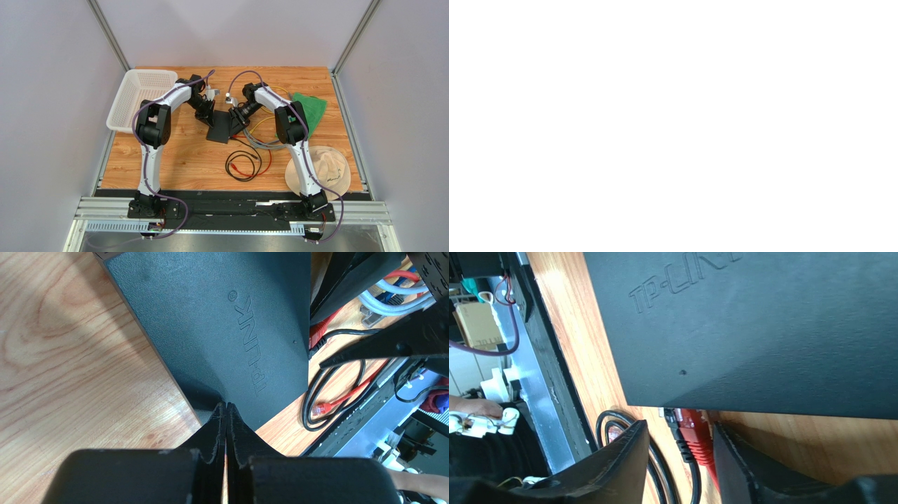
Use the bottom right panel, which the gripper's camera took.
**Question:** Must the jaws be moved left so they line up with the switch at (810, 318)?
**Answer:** Nope.

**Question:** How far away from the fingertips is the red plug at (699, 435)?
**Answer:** Distance from the claw tips to the red plug at (699, 435) is estimated at 1.1 cm.

